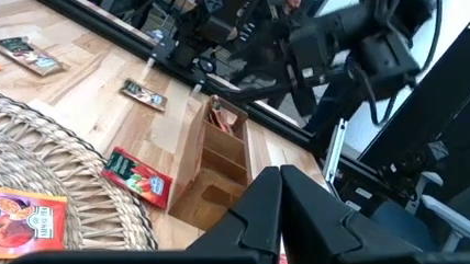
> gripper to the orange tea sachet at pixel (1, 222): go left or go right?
Left
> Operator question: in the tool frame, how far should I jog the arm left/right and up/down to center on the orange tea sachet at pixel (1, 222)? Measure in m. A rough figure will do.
Left: 0.18 m and down: 0.09 m
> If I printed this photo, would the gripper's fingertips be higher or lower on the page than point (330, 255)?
Higher
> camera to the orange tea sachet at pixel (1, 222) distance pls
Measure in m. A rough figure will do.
0.24 m
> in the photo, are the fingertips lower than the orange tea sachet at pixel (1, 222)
No
